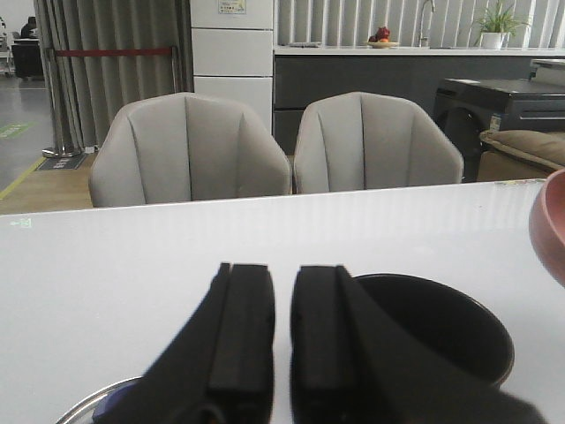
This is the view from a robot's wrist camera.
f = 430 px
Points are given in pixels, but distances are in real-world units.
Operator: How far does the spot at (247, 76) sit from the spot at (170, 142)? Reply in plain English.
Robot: Close to 212.4 cm.
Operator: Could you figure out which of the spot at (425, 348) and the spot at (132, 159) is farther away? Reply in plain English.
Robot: I'd go with the spot at (132, 159).
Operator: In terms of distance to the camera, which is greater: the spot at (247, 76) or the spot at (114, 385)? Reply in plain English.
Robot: the spot at (247, 76)
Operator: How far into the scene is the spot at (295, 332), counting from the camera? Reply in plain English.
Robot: Roughly 9.7 cm.
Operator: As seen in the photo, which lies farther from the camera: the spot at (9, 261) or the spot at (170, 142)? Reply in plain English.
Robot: the spot at (170, 142)
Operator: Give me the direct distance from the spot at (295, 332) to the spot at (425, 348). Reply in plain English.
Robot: Just about 3.1 cm.
